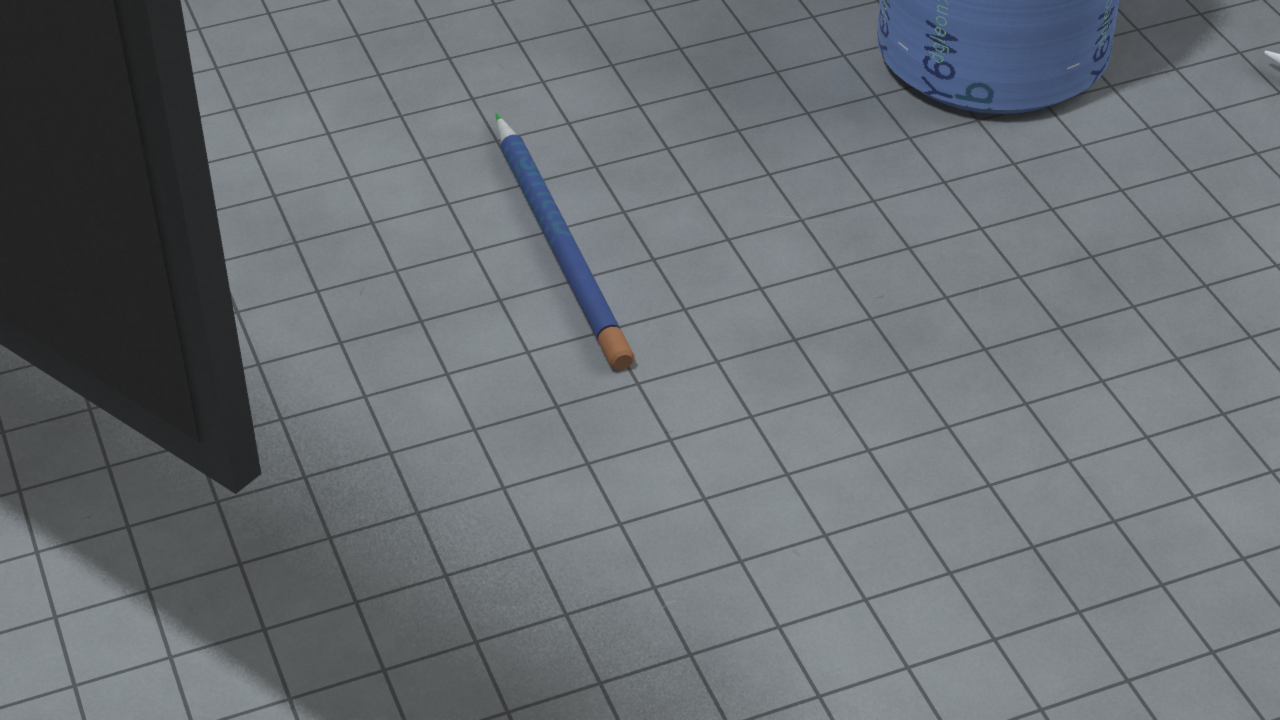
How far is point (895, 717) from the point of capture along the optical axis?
57.4cm

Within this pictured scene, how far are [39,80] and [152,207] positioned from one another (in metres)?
0.035

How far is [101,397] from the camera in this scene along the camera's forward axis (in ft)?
1.769

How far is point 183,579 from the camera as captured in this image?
0.610 meters

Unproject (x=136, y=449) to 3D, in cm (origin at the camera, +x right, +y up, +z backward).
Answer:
(-13.8, -2.5, -64.5)

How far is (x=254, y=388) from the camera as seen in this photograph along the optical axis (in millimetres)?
663

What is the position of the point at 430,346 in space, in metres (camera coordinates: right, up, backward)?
(-0.060, 0.004, -0.675)

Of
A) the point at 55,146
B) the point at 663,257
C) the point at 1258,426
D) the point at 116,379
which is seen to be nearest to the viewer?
the point at 55,146

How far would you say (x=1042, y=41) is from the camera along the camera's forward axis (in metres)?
0.728

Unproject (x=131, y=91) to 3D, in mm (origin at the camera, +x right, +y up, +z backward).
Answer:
(-98, 52, -454)

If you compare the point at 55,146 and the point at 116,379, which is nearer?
the point at 55,146

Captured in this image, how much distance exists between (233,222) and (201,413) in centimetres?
21.5

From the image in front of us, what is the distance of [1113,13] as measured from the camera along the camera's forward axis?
2.444 ft

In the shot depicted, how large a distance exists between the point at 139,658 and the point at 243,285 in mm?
143

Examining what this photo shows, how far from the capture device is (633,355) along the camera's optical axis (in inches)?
26.14

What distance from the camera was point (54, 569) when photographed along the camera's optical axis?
0.613 m

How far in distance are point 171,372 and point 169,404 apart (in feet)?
0.039

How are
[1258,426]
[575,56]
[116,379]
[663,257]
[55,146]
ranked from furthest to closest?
[575,56] → [663,257] → [1258,426] → [116,379] → [55,146]

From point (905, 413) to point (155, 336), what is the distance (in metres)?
0.232

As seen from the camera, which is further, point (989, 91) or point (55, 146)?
point (989, 91)

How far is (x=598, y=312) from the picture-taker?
67.4 cm

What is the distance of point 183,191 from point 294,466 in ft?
0.610

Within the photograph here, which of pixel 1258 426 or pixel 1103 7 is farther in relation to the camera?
pixel 1103 7
